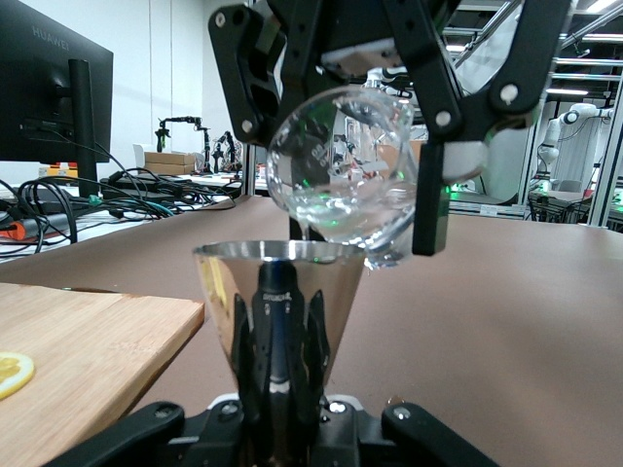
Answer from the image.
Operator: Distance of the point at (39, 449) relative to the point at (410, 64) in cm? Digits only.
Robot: 23.0
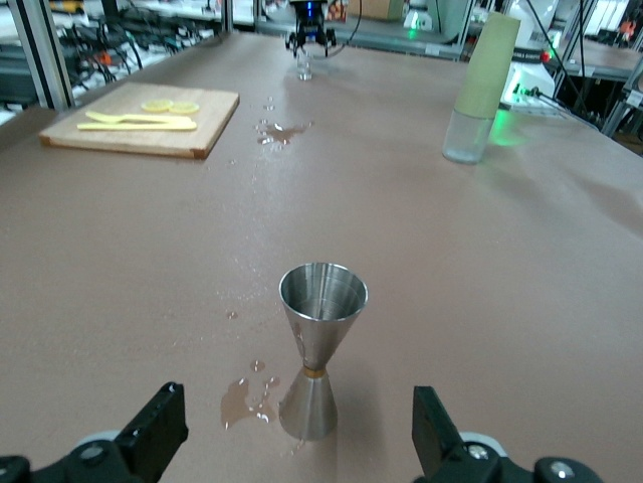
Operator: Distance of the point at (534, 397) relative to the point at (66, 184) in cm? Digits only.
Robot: 56.3
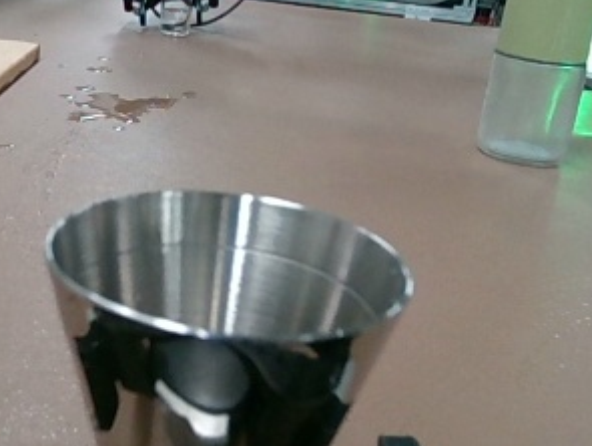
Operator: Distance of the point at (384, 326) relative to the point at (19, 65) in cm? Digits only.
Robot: 66.9
